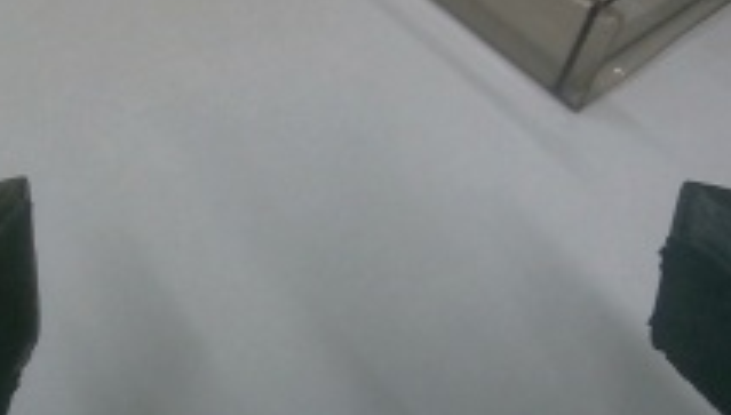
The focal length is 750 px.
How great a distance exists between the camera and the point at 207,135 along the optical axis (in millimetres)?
172

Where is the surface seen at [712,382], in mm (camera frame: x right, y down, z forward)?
(38, 19, 89)

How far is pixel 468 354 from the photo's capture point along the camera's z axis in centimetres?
15.0

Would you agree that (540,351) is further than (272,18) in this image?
No

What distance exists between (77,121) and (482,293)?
0.100 meters

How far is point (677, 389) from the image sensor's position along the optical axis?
15.2 centimetres

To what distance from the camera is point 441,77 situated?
0.627 feet

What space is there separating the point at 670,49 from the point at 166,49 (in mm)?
132

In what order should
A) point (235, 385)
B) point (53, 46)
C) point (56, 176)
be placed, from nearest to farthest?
point (235, 385) → point (56, 176) → point (53, 46)

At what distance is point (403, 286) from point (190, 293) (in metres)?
0.044

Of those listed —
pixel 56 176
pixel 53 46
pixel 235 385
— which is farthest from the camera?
pixel 53 46

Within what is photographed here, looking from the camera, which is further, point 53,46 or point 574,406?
point 53,46

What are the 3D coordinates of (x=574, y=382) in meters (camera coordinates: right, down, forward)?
(0.039, 0.033, 0.150)

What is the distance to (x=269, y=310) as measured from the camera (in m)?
0.150

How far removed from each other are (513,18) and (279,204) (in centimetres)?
7.4

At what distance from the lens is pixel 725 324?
87mm

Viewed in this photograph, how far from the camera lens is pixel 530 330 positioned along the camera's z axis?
0.509ft

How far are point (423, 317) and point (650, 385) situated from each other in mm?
44

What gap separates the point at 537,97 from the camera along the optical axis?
19.1 cm

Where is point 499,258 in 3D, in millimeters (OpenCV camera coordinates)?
(28, 11, 163)

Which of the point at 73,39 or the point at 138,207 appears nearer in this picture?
the point at 138,207

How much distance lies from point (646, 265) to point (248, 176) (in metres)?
0.088

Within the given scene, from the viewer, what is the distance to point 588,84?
18.1 centimetres
